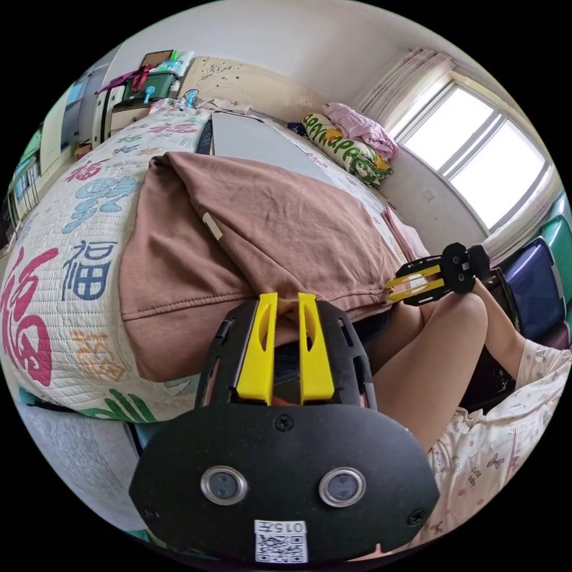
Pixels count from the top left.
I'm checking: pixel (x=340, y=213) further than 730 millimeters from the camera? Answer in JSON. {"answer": false}
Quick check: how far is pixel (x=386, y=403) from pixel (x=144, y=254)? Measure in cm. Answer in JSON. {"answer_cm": 44.3}
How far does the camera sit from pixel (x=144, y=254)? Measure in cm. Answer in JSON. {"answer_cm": 15.8}
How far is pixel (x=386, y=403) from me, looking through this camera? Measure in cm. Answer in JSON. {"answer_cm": 23.7}
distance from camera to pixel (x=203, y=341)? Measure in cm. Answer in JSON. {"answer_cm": 16.0}
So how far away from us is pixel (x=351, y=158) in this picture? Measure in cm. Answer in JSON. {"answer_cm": 116.1}
